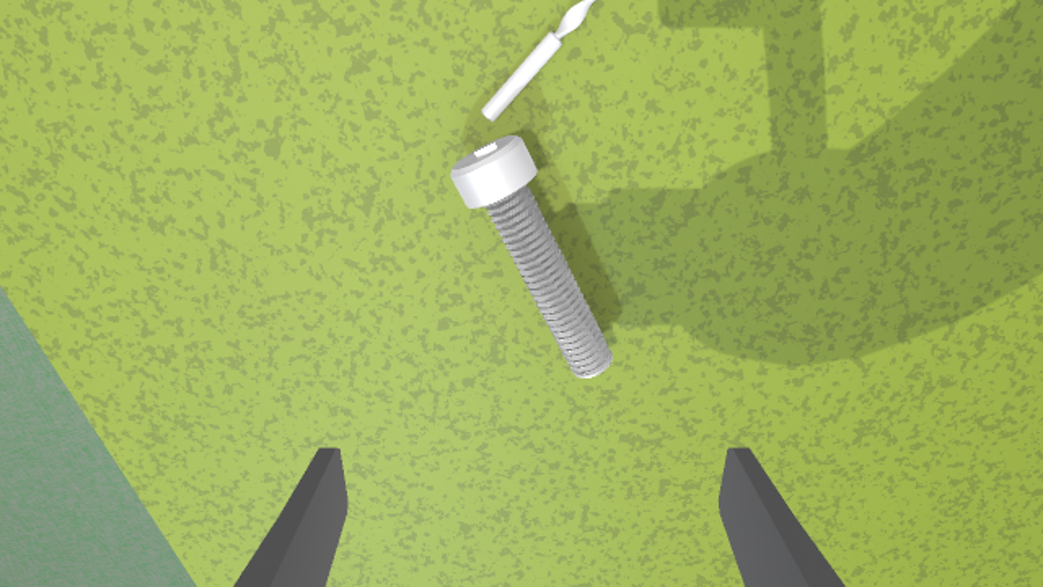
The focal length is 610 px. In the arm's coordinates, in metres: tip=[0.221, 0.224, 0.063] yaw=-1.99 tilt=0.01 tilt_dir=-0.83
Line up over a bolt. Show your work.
Bolt: at (533, 248)
Where the gripper would land: (526, 254)
Error right in the picture ≈ 0.003 m
Error up in the picture ≈ 0.003 m
Picture right, in the arm's axes = (cos(yaw), sin(yaw)) = (cos(-1.99), sin(-1.99)) = (-0.407, -0.913)
Picture up, in the arm's axes = (-sin(yaw), cos(yaw)) = (0.913, -0.407)
Move = error right × picture right + error up × picture up = 0.003 × (-0.407, -0.913) + 0.003 × (0.913, -0.407) = (0.002, -0.004) m
Target = tip + move = (0.221, 0.224) + (0.002, -0.004) = (0.223, 0.220) m
Distance to move = √(0.002² + (-0.004)²) = 0.004 m
Already lined up (within 0.02 m)? 0.004 < 0.02, so yes
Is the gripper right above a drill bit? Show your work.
Drill bit: at (535, 61)
Where the gripper would land: (526, 254)
Error right in the picture ≈ 0.003 m
Error up in the picture ≈ 0.057 m
Picture right, in the arm's axes = (cos(yaw), sin(yaw)) = (cos(-1.99), sin(-1.99)) = (-0.407, -0.913)
Picture up, in the arm's axes = (-sin(yaw), cos(yaw)) = (0.913, -0.407)
Move = error right × picture right + error up × picture up = 0.003 × (-0.407, -0.913) + 0.057 × (0.913, -0.407) = (0.051, -0.026) m
Target = tip + move = (0.221, 0.224) + (0.051, -0.026) = (0.272, 0.198) m
Distance to move = √(0.051² + (-0.026)²) = 0.057 m
Lined up (within 0.02 m)? 0.057 ≥ 0.02, so no
